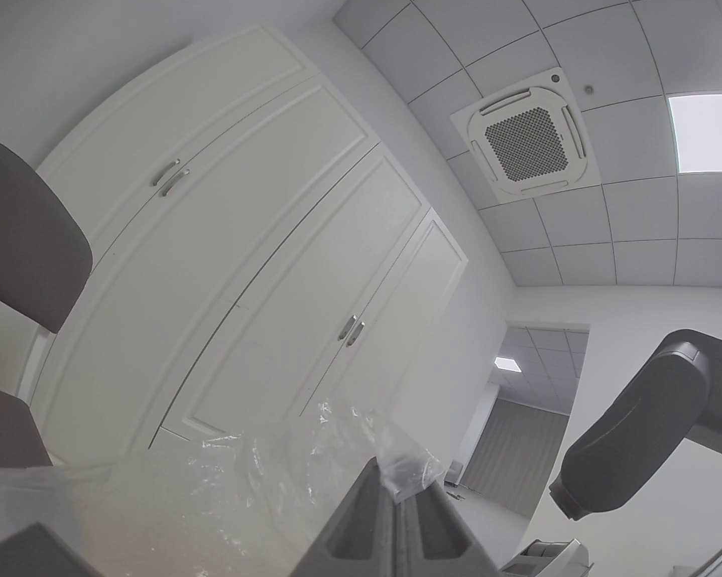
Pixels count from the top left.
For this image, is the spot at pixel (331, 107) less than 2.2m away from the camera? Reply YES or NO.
YES

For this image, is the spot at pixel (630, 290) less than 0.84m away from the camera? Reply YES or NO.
NO

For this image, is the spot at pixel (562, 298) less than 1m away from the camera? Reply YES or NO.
NO

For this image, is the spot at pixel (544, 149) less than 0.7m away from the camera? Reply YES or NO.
NO

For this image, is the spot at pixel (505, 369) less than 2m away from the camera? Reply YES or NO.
NO

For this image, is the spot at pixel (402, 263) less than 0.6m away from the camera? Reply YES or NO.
NO

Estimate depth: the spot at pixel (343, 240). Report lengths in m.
0.99

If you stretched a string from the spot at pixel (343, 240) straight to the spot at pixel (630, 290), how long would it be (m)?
2.82

